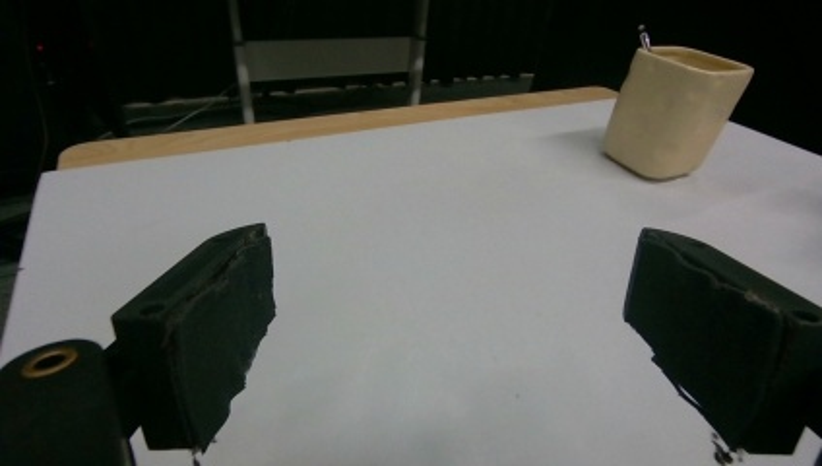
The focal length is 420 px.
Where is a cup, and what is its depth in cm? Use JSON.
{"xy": [675, 111], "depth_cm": 38.1}
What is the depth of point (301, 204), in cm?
33.4
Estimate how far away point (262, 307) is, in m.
0.092
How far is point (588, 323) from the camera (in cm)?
26.1
